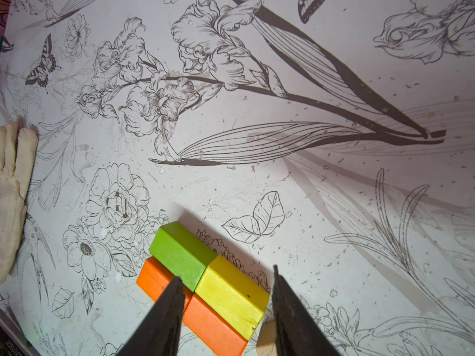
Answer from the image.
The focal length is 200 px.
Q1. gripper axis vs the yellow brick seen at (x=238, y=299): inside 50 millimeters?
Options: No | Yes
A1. No

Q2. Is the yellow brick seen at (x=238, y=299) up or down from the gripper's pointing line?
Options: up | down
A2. down

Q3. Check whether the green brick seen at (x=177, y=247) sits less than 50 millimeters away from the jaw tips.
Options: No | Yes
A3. No

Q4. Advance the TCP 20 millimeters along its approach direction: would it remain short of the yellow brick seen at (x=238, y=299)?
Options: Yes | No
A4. Yes

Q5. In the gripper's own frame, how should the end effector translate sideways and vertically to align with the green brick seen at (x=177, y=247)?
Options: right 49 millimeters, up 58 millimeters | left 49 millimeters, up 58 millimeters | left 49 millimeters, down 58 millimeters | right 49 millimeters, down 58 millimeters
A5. left 49 millimeters, down 58 millimeters

